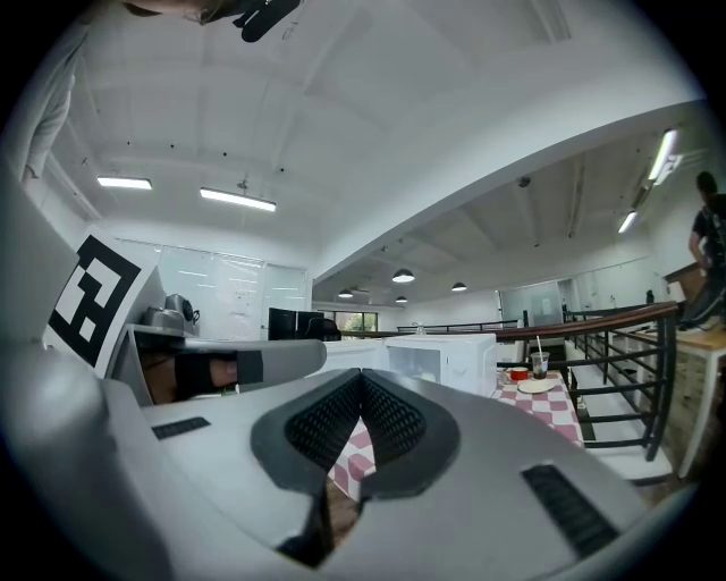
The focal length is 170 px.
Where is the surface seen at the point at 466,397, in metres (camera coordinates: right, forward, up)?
(0.047, 0.064, -0.050)

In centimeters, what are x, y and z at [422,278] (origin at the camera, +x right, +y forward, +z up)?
(193.8, 556.3, 34.4)

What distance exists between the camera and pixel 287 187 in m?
2.89

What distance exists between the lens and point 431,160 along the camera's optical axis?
144.4cm

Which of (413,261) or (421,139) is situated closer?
(421,139)

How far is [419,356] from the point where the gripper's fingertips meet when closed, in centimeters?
90.5

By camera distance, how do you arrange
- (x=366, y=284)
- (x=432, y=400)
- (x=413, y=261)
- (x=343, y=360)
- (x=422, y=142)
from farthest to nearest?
1. (x=366, y=284)
2. (x=413, y=261)
3. (x=422, y=142)
4. (x=343, y=360)
5. (x=432, y=400)

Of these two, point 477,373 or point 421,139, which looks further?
point 421,139

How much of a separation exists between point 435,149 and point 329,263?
8.169 ft

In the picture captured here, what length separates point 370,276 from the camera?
5607mm

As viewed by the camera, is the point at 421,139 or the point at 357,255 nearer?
the point at 421,139

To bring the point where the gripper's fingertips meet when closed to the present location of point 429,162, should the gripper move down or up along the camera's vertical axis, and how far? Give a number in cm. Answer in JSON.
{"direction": "up", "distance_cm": 135.4}

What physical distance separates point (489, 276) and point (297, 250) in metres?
5.27

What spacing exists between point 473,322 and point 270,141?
6.46 meters

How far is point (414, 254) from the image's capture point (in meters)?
4.59

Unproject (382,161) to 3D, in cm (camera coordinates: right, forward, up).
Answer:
(25.9, 212.6, 183.3)

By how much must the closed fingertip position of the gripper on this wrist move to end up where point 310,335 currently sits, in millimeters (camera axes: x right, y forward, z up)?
(-504, 1425, -383)

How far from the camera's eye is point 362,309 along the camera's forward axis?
5757 millimetres

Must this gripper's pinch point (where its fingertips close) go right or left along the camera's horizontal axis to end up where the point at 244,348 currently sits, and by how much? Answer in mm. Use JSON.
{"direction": "left", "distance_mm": 55}

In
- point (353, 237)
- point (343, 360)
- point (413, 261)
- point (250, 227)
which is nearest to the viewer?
point (343, 360)

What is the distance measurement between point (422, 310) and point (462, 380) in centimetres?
545.5

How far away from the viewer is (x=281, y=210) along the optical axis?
3.43 m

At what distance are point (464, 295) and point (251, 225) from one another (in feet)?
20.36

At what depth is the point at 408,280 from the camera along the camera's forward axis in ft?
12.42

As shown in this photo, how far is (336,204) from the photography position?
3.30 metres

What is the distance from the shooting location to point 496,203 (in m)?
2.54

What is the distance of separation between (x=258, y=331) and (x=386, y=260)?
143.00 inches
